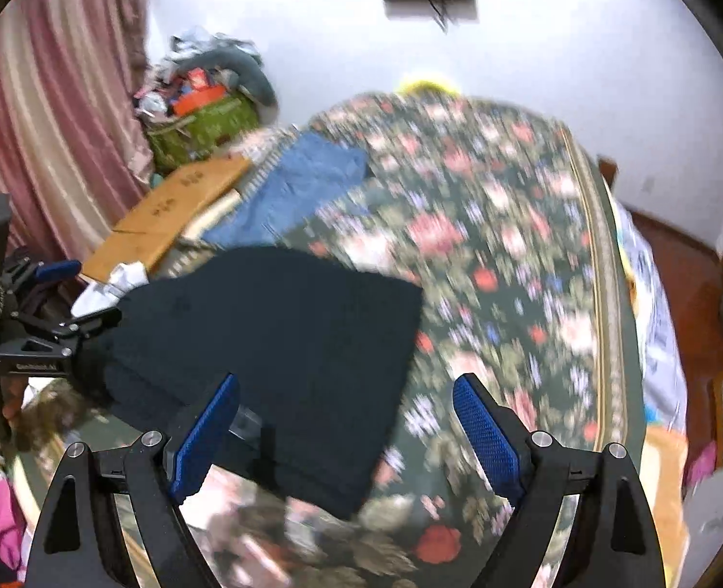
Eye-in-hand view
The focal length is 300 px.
Q1. Check whether the surface at <453, 287> lies at a greater depth than the surface at <341, 273>.
A1. Yep.

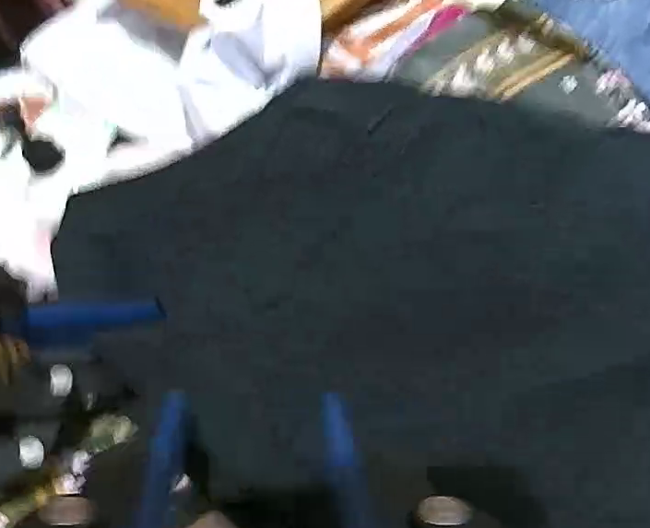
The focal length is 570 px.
Q2. Check whether the surface at <236, 88> lies at a greater depth than the surface at <464, 14>.
A2. Yep.

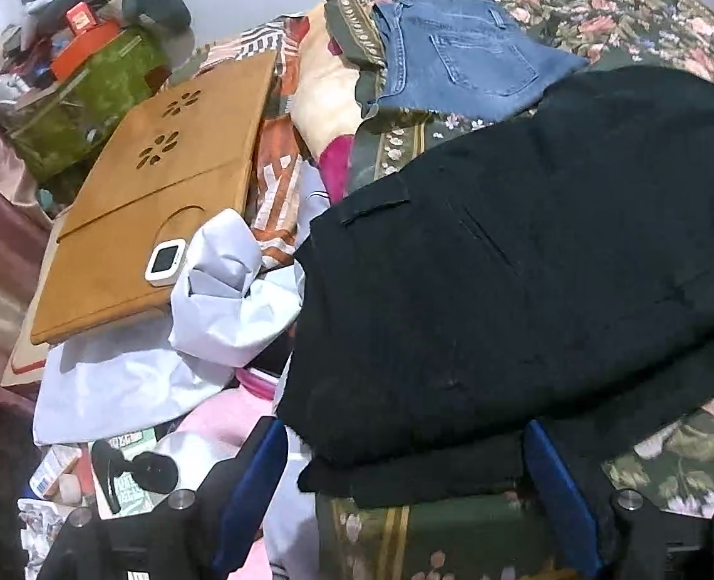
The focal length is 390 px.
Q3. Check whether the surface at <156, 325> lies at a greater depth than the surface at <651, 413>.
A3. Yep.

